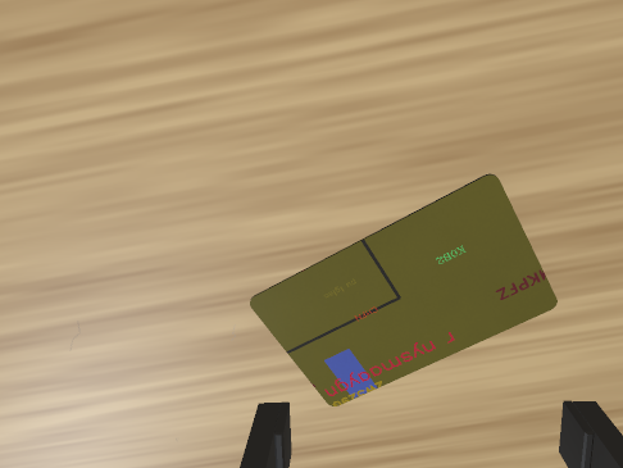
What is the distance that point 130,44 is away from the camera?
0.486 ft

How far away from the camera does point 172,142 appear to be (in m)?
0.16

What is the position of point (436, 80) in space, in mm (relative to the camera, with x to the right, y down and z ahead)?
(33, -41, 150)

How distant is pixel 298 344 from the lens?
0.622 ft

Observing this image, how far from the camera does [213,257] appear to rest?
17.6 cm

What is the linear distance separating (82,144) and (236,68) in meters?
0.05

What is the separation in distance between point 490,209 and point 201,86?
0.292 ft

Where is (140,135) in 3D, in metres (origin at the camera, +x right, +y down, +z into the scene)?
(-0.047, -0.027, 0.159)

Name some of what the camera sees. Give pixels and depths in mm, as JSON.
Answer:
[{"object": "card", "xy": [409, 294], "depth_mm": 180}]

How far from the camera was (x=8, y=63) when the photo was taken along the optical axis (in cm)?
15.1

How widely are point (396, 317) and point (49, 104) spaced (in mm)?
120

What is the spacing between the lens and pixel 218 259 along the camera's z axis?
176 millimetres

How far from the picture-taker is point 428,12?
14.3 centimetres

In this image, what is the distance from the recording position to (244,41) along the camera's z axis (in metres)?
0.15

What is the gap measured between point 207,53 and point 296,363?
0.340 ft
